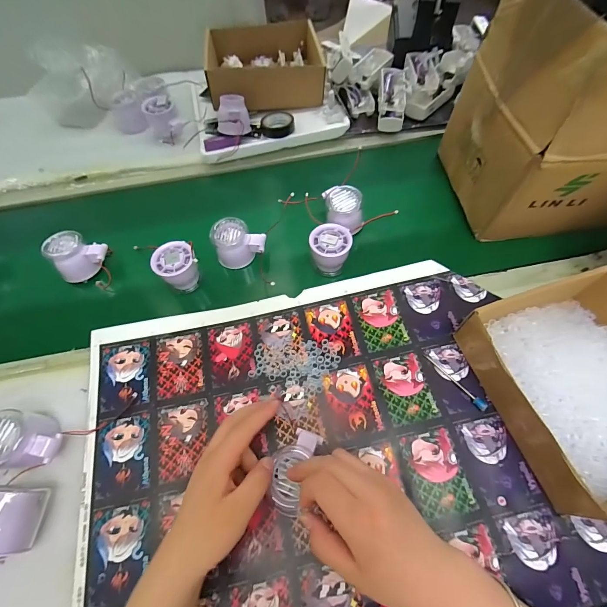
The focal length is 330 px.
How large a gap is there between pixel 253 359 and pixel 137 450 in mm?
164

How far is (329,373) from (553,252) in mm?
393

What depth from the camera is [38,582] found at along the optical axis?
0.33 meters

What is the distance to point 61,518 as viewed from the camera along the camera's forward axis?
0.35 metres

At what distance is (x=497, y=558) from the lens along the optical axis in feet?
1.02

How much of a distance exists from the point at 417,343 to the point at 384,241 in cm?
21.9

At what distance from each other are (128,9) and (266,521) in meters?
1.02

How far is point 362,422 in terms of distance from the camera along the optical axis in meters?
0.38

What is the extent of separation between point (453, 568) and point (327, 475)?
4.71 inches

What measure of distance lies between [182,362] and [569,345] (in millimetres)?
447

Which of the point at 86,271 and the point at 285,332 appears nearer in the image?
the point at 285,332

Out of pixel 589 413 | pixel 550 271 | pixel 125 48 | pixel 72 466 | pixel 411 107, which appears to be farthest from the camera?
pixel 125 48

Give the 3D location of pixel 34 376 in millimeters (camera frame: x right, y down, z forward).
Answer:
(-352, 96, 431)

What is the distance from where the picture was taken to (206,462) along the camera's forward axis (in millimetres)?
293

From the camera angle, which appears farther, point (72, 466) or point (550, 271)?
point (550, 271)

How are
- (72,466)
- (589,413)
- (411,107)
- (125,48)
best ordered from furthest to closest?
(125,48) → (411,107) → (72,466) → (589,413)

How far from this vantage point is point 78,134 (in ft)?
2.29

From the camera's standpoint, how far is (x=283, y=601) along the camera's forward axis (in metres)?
0.31

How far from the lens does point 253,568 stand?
32.1 cm

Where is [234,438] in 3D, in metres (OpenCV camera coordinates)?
(-0.063, 0.124, 0.303)

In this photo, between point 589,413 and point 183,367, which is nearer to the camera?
point 589,413

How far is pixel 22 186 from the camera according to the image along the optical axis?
0.60 m

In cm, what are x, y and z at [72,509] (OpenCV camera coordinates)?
(-24.5, 21.9, 34.9)
